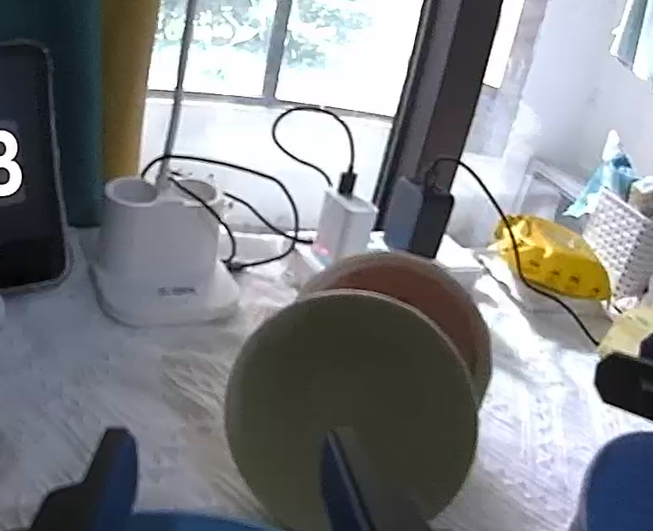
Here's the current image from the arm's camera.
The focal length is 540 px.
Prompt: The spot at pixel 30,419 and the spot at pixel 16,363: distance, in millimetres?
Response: 47mm.

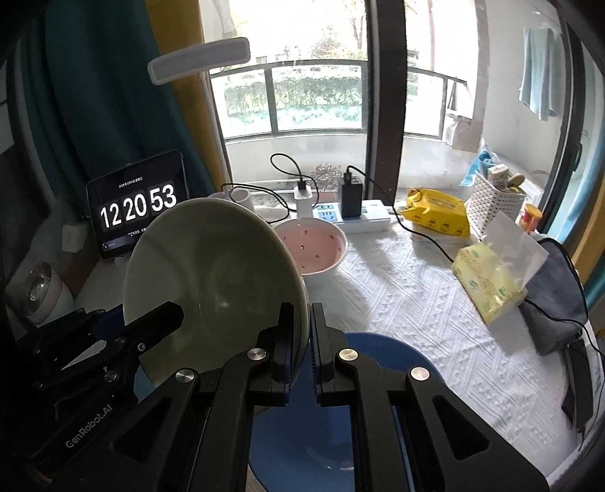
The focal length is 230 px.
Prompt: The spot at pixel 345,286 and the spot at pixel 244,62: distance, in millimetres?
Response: 357mm.

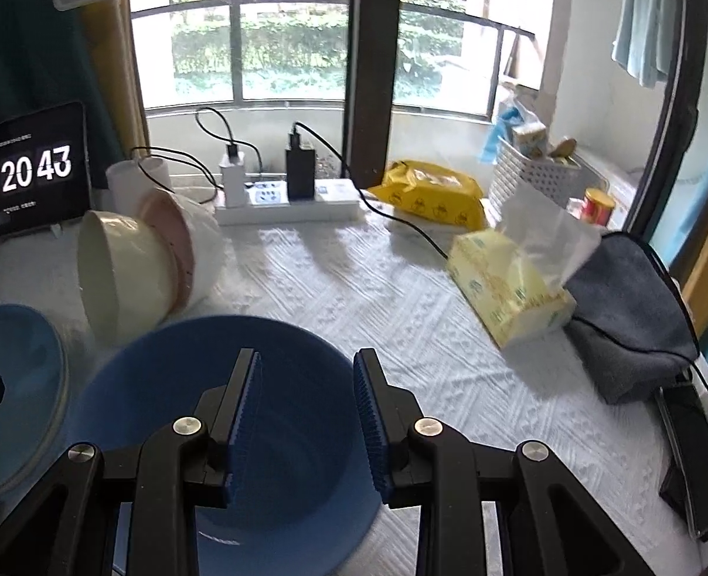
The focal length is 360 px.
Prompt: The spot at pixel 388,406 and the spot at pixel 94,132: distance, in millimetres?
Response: 529mm.

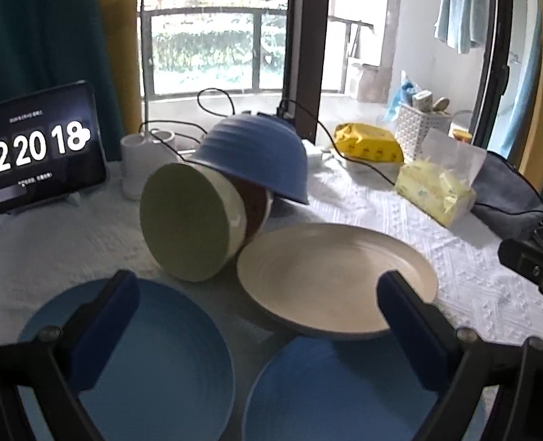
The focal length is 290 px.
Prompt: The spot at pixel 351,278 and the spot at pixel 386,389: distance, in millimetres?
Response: 134mm.

